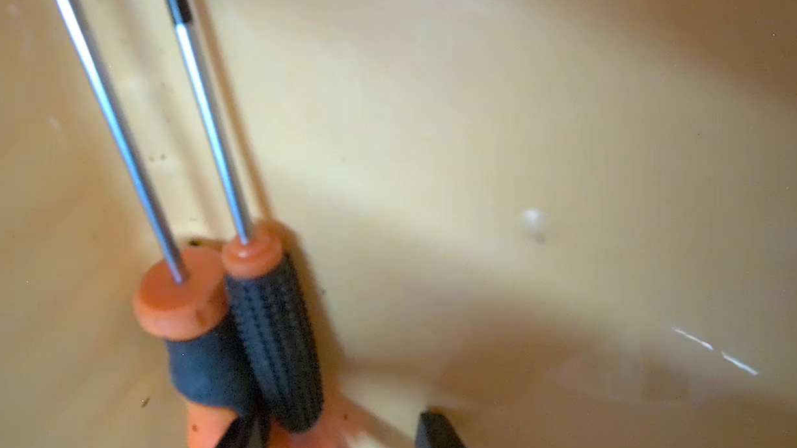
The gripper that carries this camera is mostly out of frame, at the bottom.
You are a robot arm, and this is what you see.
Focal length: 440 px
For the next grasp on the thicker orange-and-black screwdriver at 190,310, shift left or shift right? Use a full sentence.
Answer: With respect to the fingers, the thicker orange-and-black screwdriver at 190,310 is located on the left.
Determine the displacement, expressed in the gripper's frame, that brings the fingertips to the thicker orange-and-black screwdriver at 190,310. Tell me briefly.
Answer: Shift 1.2 inches left, 1.1 inches up and 0.2 inches forward.
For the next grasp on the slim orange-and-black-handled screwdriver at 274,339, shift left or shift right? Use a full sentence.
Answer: With respect to the fingers, the slim orange-and-black-handled screwdriver at 274,339 is located on the left.
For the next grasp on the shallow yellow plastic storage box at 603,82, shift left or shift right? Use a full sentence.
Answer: With respect to the fingers, the shallow yellow plastic storage box at 603,82 is located on the right.
